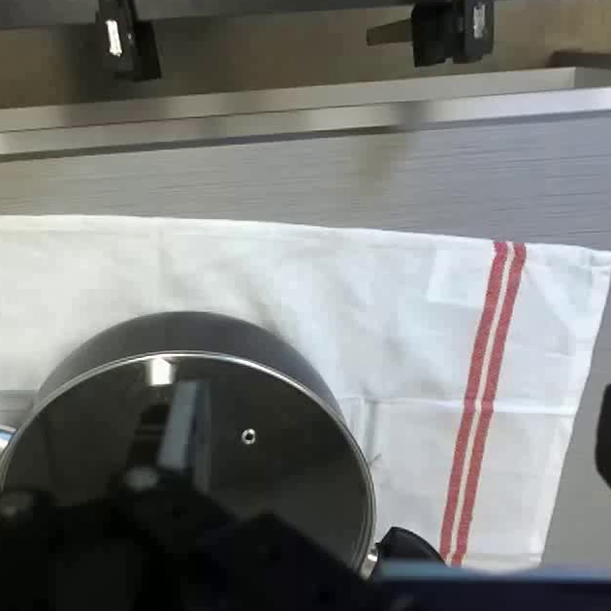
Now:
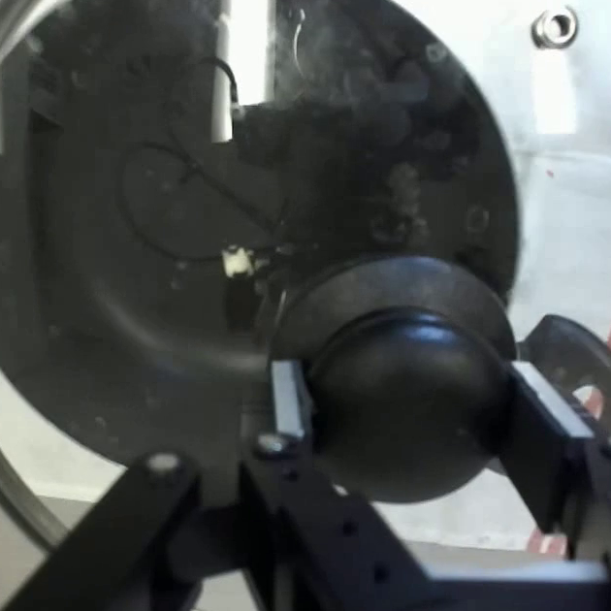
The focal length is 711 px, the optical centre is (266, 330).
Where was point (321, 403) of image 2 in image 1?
moved
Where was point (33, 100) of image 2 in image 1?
hidden
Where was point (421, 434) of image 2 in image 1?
out of view
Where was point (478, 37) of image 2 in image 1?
[332, 336]
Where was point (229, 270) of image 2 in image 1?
hidden
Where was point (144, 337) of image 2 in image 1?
out of view
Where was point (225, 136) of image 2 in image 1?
hidden
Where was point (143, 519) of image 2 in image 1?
on the gripper
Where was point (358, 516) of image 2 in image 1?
on the gripper
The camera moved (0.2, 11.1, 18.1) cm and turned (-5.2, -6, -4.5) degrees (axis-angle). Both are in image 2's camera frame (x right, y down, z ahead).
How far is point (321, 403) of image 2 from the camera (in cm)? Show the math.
Same point in image 1: it moved, so can't triangulate
Depth by eye ≈ 14.9 cm
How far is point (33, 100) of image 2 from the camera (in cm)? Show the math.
Same point in image 1: hidden, so can't triangulate
Depth by eye ≈ 17.2 cm
